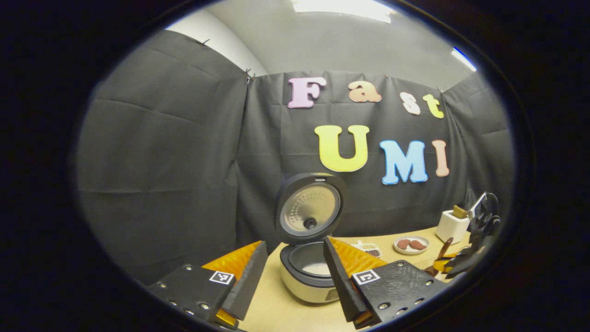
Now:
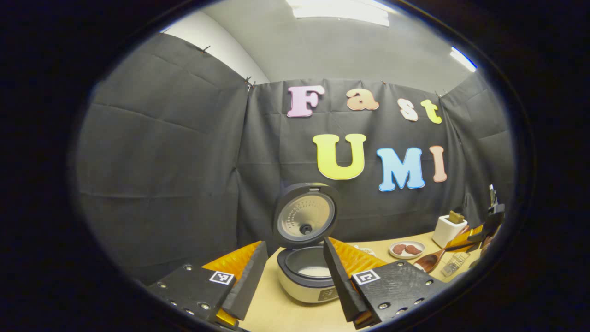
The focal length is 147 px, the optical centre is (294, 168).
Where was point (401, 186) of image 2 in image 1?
[404, 179]
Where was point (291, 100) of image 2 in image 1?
[291, 91]
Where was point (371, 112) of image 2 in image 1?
[374, 104]
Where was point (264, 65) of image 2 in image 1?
[263, 58]
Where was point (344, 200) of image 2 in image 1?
[349, 193]
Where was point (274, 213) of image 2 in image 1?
[277, 206]
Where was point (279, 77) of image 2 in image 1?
[279, 69]
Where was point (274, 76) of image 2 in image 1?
[274, 68]
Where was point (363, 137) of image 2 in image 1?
[366, 129]
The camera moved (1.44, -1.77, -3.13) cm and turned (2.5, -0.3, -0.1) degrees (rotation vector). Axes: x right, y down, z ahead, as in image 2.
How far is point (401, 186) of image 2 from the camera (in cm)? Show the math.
Same point in image 1: (404, 179)
Lens distortion: too large to triangulate
Estimated depth ≈ 79.7 cm
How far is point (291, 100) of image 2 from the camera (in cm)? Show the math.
Same point in image 1: (291, 91)
Lens distortion: too large to triangulate
Estimated depth ≈ 105.8 cm
